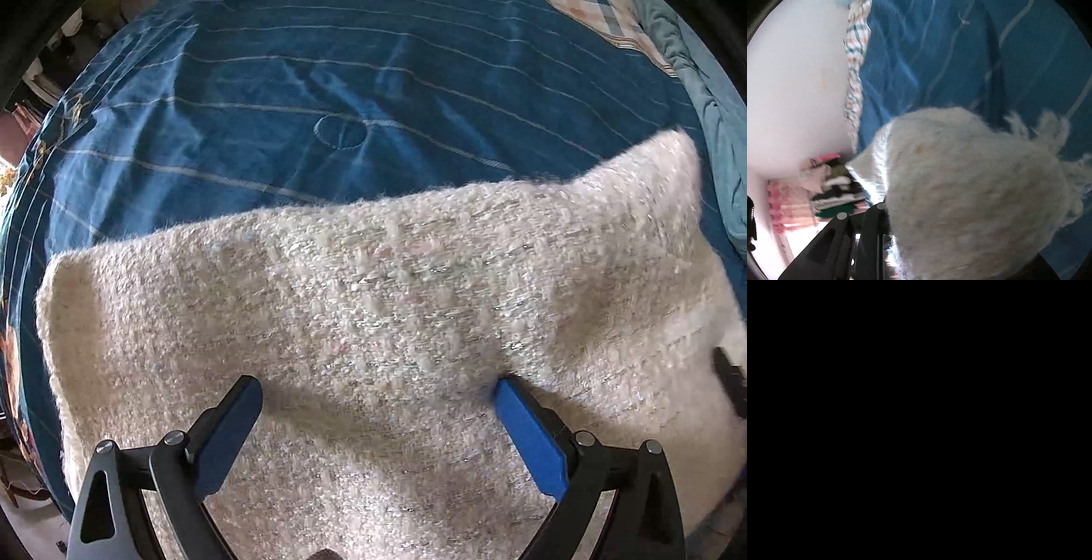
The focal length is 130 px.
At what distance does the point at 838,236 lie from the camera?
53 millimetres
